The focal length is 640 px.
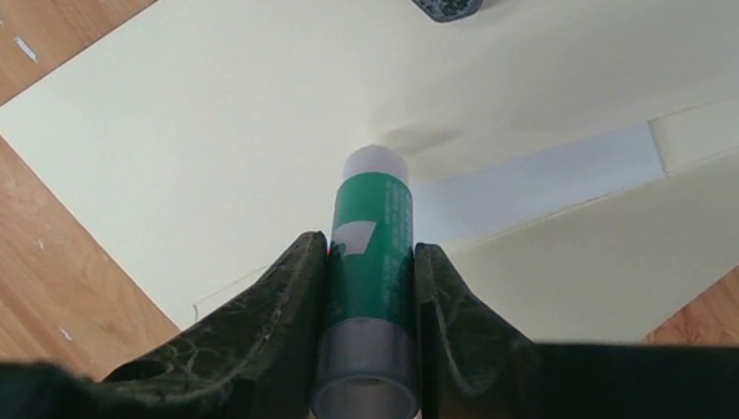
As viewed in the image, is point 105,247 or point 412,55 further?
point 105,247

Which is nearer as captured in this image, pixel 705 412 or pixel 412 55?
pixel 705 412

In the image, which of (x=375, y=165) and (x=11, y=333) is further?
(x=11, y=333)

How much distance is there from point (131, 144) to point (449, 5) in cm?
11.7

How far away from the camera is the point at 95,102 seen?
0.199 m

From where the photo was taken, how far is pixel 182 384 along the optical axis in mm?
72

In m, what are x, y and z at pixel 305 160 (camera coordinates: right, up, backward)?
(-0.019, 0.015, -0.196)

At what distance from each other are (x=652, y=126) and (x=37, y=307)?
0.238m

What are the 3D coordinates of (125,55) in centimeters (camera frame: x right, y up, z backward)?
(-7.2, 4.6, -18.8)

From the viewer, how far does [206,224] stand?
219 mm

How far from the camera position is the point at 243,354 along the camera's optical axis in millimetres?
85

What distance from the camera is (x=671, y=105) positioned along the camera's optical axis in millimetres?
162

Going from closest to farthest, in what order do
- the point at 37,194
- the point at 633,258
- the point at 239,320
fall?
the point at 239,320
the point at 633,258
the point at 37,194

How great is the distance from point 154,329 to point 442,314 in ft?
0.615

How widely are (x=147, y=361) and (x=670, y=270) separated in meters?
0.148

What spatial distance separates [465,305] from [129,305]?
0.185m

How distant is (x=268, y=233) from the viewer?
216 millimetres

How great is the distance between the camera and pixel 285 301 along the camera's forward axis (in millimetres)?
107

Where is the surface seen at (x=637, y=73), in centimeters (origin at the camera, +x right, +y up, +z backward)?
(6.9, 3.5, -15.9)

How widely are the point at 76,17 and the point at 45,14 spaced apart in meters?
0.010

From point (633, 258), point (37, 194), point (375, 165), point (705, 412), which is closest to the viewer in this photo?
point (705, 412)

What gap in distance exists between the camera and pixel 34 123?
20.8 centimetres

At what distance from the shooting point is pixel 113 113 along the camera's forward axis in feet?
0.657
